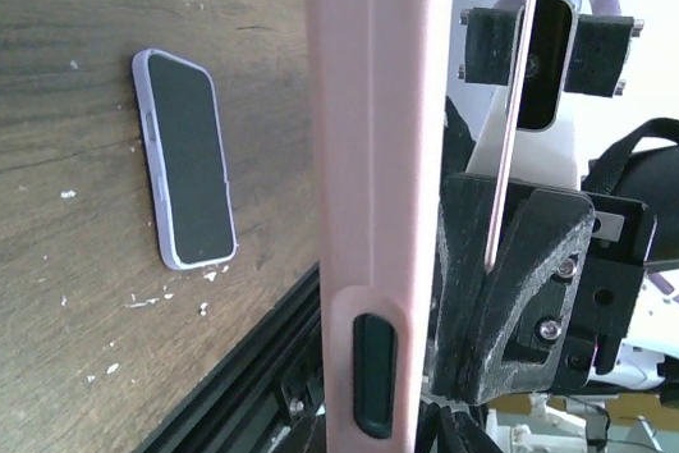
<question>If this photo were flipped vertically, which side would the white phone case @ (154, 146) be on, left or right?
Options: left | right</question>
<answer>left</answer>
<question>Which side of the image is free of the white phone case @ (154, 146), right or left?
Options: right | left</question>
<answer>right</answer>
